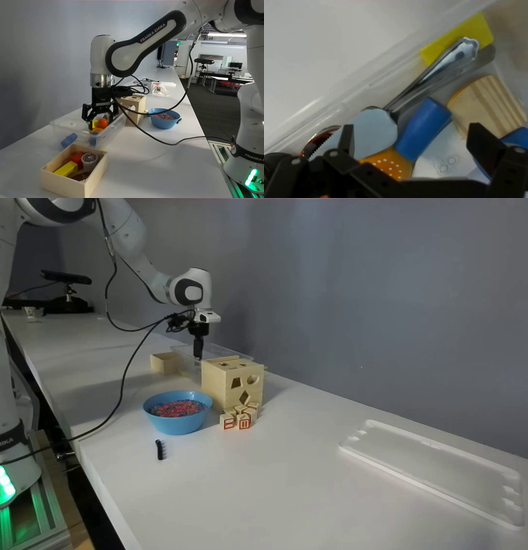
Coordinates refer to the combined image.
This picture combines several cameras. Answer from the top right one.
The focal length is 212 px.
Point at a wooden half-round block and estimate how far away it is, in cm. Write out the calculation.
Location: (488, 104)
Endpoints: (456, 127), (512, 95)
Apparent span = sqrt((512 - 456)**2 + (127 - 95)**2) = 64 px
Actual span ~ 6.6 cm
Distance = focal length * actual span / apparent span = 212 * 6.6 / 64 = 21.9 cm
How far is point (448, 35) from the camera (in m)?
0.193
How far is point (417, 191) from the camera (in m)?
0.088
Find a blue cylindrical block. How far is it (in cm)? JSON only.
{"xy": [423, 129], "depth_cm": 21.4}
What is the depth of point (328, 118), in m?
0.233
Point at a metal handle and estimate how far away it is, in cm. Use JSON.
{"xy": [447, 62], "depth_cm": 20.1}
